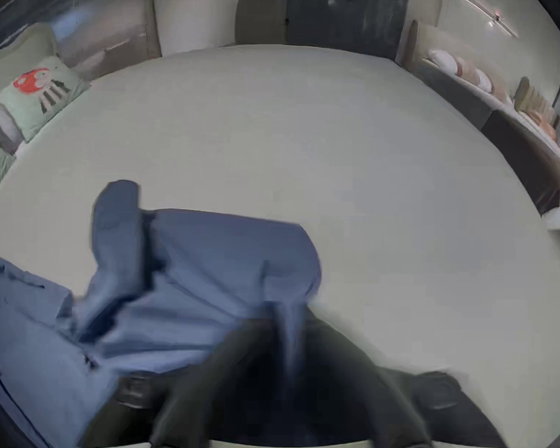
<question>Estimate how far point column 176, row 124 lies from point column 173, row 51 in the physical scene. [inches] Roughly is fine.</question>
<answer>about 98 inches</answer>
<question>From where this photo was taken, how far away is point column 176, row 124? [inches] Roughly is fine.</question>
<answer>about 9 inches</answer>
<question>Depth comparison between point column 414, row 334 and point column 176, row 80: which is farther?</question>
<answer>point column 176, row 80</answer>
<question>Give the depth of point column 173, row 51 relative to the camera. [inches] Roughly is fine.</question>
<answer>about 63 inches</answer>
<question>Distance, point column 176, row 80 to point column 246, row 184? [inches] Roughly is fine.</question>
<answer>about 17 inches</answer>
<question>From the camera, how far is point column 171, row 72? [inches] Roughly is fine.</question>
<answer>about 17 inches</answer>
